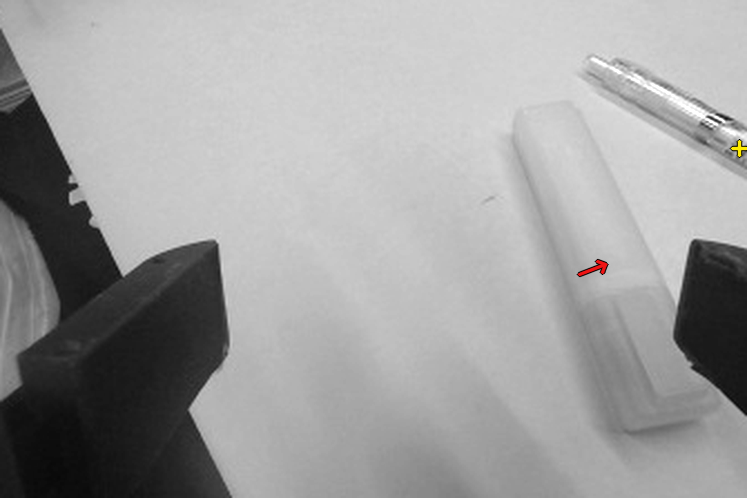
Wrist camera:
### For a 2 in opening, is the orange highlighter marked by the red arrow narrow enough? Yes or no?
yes

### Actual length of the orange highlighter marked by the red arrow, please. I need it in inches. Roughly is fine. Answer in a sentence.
Based on the photo, the length of the orange highlighter marked by the red arrow is estimated at 4 in.

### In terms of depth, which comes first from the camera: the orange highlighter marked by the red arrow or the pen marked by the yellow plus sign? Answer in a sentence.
Looking at the orange highlighter marked by the red arrow and the pen marked by the yellow plus sign, the camera sits closer to the orange highlighter.

